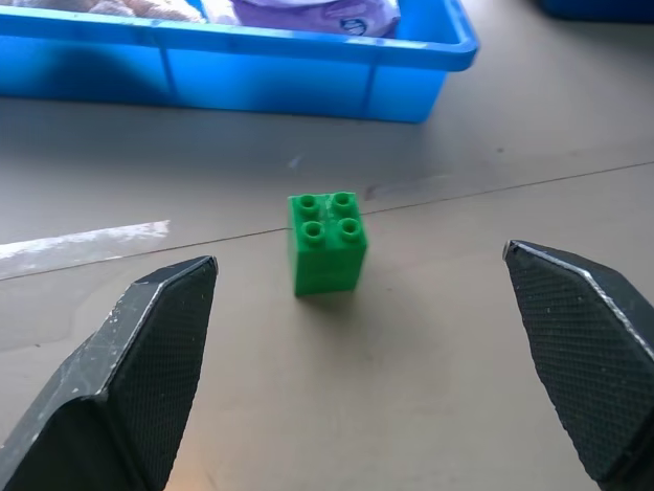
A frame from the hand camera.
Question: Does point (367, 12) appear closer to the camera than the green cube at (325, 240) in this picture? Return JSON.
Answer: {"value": false}

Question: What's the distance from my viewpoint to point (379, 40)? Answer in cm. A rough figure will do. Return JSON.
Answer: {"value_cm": 24}

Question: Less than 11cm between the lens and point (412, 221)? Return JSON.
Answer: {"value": false}

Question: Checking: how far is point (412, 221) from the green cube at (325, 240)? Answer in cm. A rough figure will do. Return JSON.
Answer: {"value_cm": 8}

